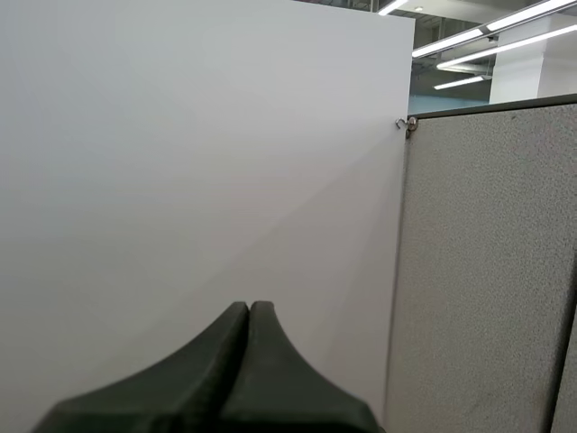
Query: For the log: distance between the point at column 525, row 70 and the point at column 346, row 67? Give it in millimeters.
Result: 4284 millimetres
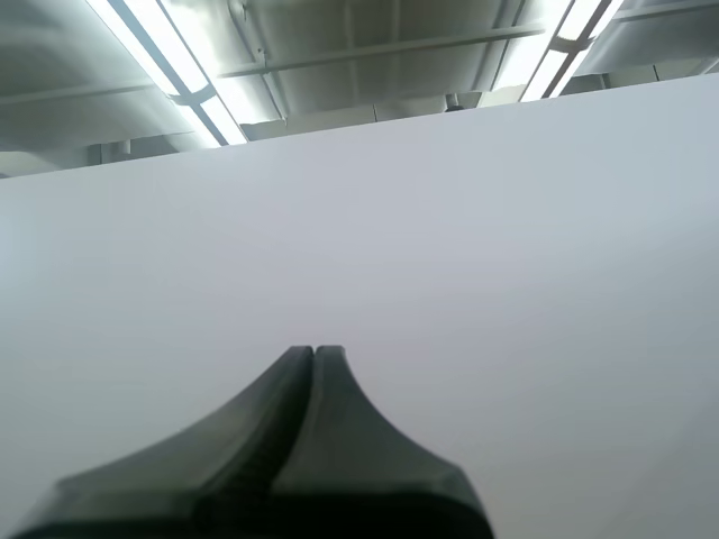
Query: For the log: distance between the point at column 317, row 43 and the point at column 634, row 339? Give it in millimeters.
Result: 1886 millimetres
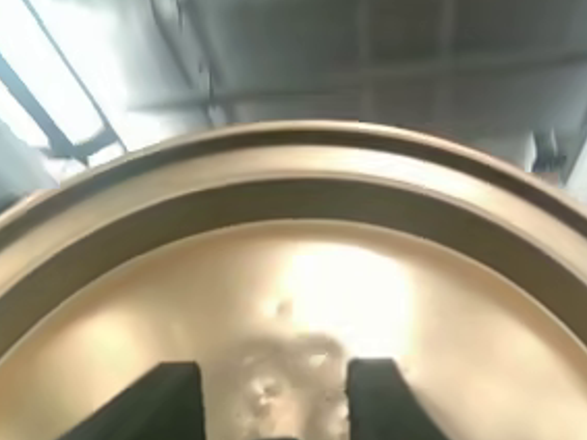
Query: For the log: distance between the point at column 158, row 88 and the point at column 208, row 88? Give it in millimeters.
Result: 131 millimetres
